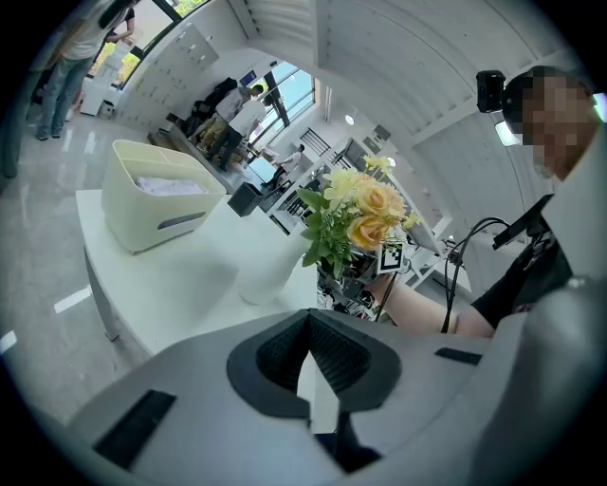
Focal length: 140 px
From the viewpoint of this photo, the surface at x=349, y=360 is 2.5 inches away.
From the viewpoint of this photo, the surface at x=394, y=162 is 204.0 inches away.
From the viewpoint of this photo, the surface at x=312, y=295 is 21.4 inches away.
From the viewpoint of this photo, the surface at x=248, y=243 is 18.7 inches away.
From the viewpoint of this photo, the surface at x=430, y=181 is 72.1 inches away.
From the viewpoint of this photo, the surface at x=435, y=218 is 190.9 inches away.
